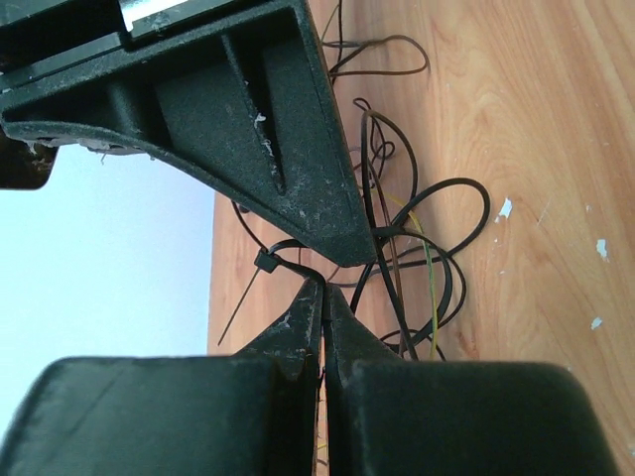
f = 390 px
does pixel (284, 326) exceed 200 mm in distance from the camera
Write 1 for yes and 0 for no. 0
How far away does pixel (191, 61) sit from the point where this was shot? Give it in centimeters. Around 11.3 cm.
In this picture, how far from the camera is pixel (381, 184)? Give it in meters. Somewhere near 0.256 m.
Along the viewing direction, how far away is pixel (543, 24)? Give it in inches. Approximately 6.6 in.
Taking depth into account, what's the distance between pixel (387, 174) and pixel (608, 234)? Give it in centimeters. Somewhere around 13.8 cm.
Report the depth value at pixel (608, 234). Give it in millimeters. 134 mm.
